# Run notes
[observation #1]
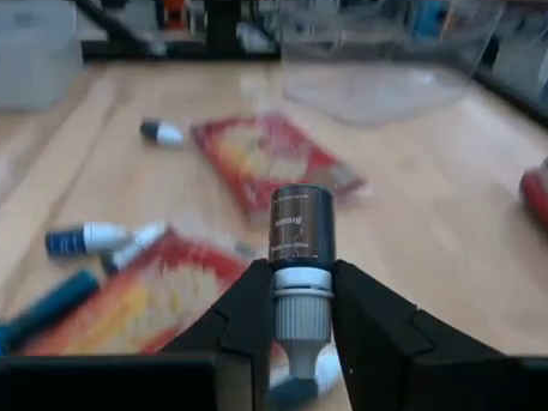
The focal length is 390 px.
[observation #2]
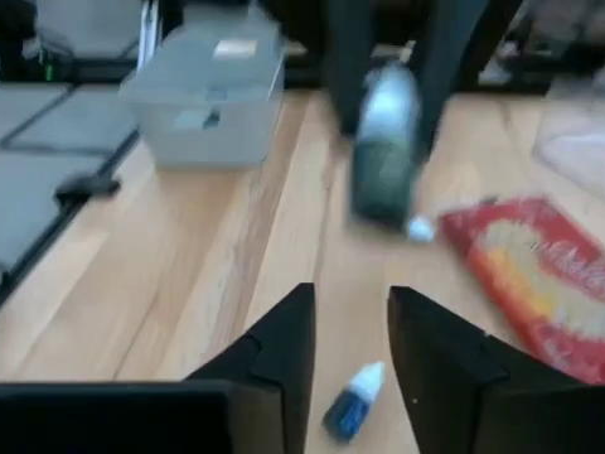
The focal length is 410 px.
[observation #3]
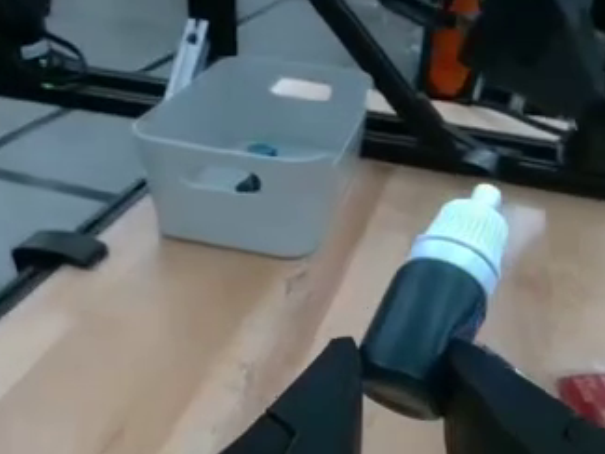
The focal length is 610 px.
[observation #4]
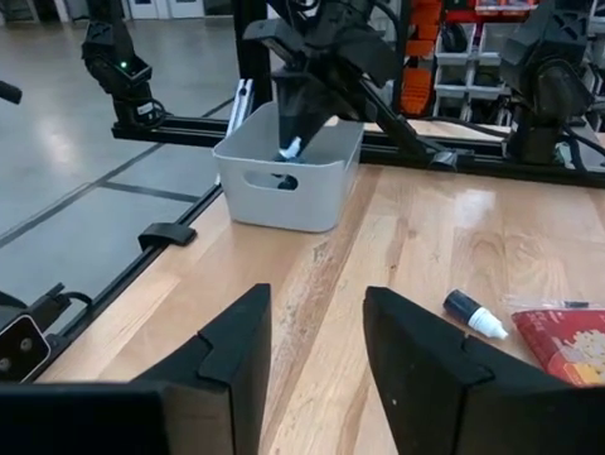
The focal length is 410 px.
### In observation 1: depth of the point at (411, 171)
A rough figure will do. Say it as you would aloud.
fourteen inches

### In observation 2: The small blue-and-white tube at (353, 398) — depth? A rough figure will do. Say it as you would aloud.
nine inches

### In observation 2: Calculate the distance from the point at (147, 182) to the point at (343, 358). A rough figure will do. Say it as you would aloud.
eleven inches

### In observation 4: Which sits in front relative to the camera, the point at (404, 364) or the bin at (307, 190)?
the point at (404, 364)

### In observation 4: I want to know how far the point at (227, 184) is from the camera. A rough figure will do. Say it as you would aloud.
seventeen inches

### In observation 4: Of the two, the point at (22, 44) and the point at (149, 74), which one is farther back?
the point at (22, 44)

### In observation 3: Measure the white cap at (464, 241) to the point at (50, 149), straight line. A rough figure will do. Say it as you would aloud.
one hundred seven inches

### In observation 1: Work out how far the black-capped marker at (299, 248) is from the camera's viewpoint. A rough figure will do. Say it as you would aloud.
four inches

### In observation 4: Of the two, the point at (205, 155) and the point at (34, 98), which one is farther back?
the point at (34, 98)

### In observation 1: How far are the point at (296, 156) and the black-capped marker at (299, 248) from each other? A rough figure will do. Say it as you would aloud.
ten inches

